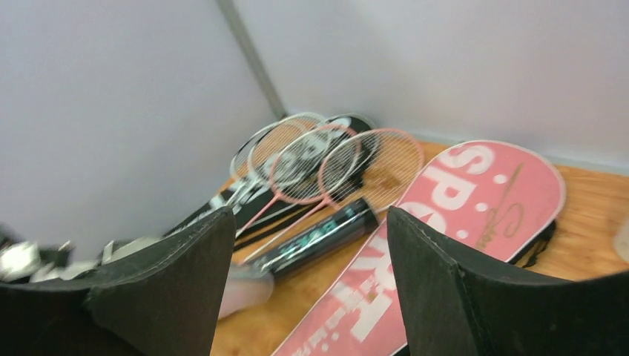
Between the surface at (x=257, y=182) and the surface at (x=241, y=311), how far is it, in inches? Leave out the unit. 12.5
The surface at (x=199, y=84) or the surface at (x=45, y=44), which one's closer? surface at (x=45, y=44)
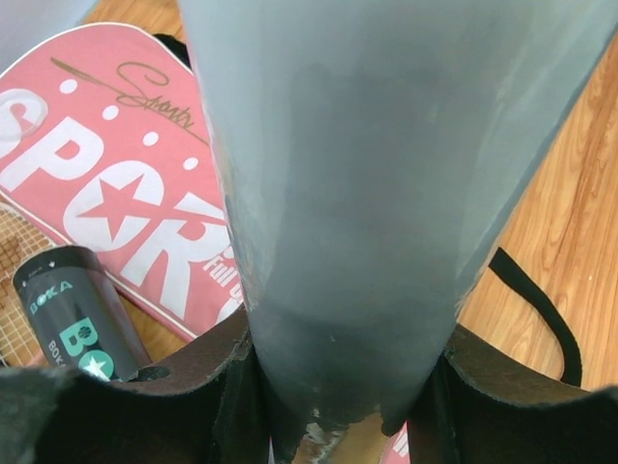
Between the surface at (x=397, y=386) and the surface at (x=12, y=229), how far is it, in inches? Leave out the unit. 19.9
The surface at (x=259, y=342) or the surface at (x=76, y=264), which one's closer? surface at (x=259, y=342)
